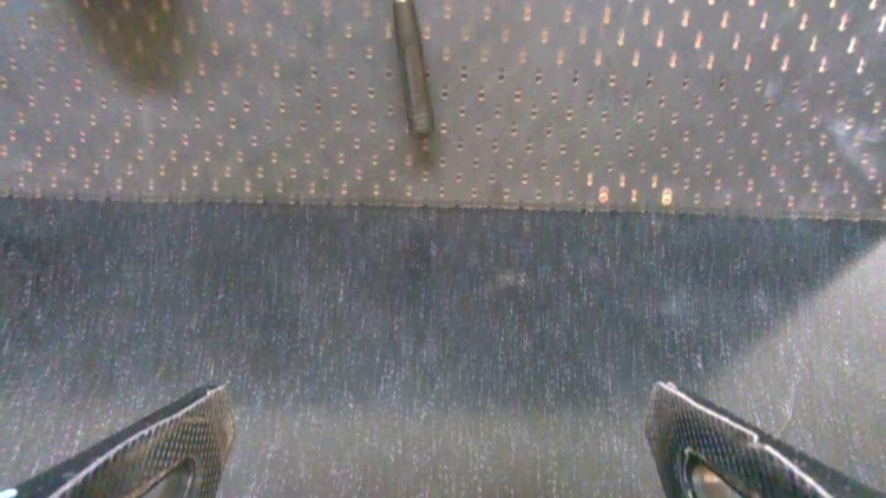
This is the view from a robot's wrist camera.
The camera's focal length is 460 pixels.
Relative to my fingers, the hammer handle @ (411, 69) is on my left.
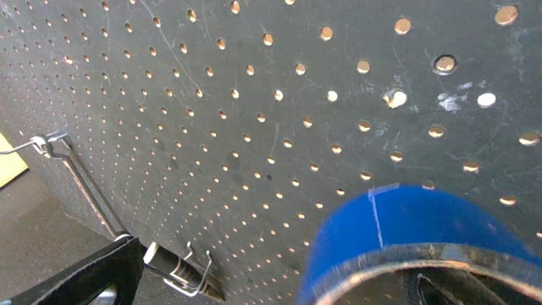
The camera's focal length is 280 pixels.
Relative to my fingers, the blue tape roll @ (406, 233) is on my right.
